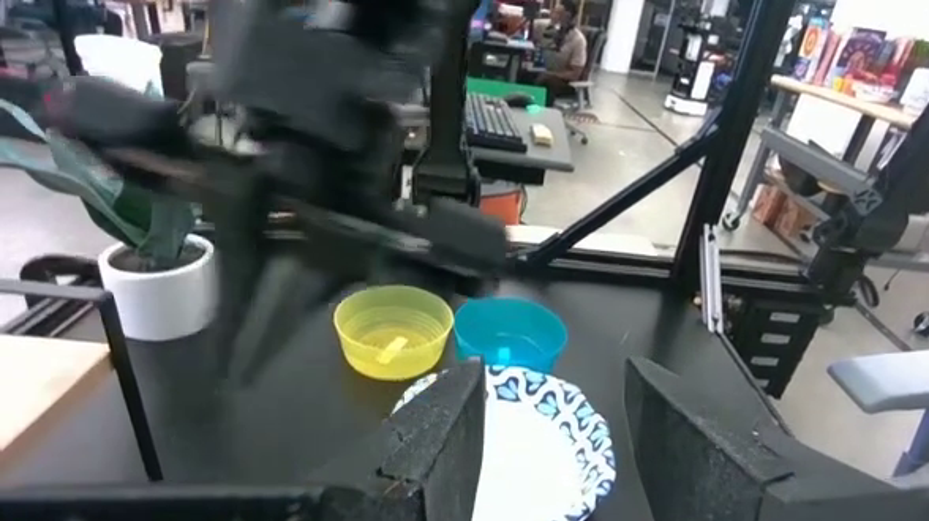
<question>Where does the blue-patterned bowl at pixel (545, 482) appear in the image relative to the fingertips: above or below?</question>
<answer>In the image, the blue-patterned bowl at pixel (545, 482) is below the fingertips.</answer>
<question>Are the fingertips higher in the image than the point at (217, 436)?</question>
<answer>Yes.</answer>
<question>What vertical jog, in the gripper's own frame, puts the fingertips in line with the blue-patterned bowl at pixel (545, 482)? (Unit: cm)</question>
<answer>It's 22.9 cm down.</answer>
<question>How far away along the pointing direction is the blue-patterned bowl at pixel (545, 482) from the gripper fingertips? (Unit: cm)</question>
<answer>23.5 cm ahead.</answer>
